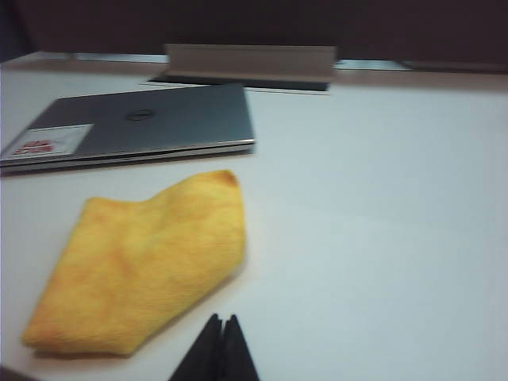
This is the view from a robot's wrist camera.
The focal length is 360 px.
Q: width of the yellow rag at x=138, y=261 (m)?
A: Approximately 0.144m.
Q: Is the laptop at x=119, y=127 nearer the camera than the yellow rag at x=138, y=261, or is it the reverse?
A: The yellow rag is nearer the lens.
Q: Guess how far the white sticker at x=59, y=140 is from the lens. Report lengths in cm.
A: The camera is 47.7cm from the white sticker at x=59, y=140.
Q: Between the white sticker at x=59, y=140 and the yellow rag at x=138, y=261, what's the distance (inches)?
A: That's roughly 11.7in.
